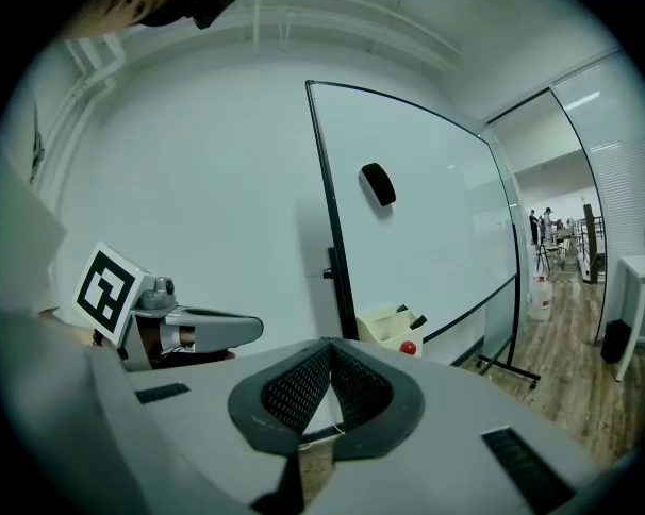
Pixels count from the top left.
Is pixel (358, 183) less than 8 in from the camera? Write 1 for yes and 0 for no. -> 0
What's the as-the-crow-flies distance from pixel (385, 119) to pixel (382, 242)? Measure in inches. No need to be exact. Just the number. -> 17
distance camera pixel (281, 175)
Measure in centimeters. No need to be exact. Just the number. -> 75
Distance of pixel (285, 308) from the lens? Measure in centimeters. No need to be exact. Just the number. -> 73
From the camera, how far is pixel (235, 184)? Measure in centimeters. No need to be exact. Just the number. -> 69
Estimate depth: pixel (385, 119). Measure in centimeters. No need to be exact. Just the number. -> 42
